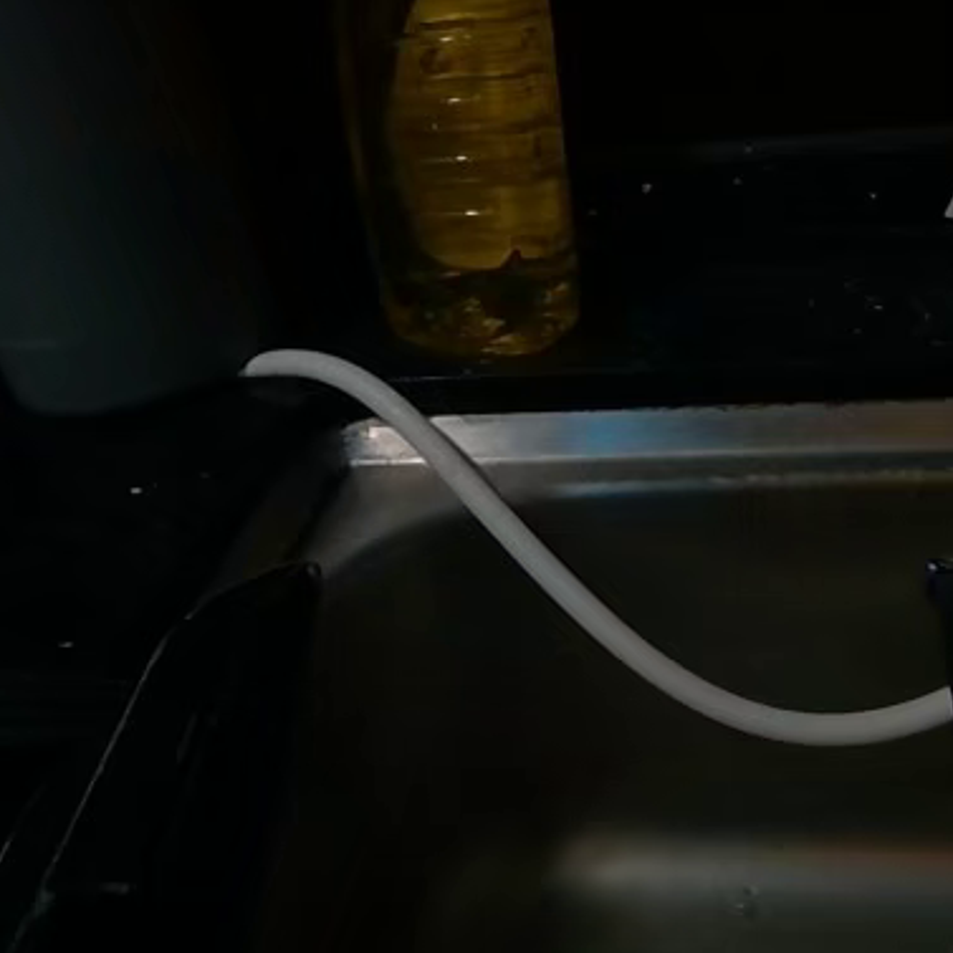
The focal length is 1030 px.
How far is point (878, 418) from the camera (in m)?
0.367
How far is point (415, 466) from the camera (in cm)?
39.2
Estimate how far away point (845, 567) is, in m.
0.377
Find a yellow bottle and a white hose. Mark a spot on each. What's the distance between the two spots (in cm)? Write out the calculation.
Yellow bottle: at (468, 102), depth ≈ 38.2 cm
White hose: at (739, 714), depth ≈ 36.2 cm
Offset across the image ≈ 24.2 cm
Depth offset = 38.2 − 36.2 = 2.0 cm
Distance = √(offset across the image² + depth offset²) = √(24.2² + 2.0²) = 24.3 cm
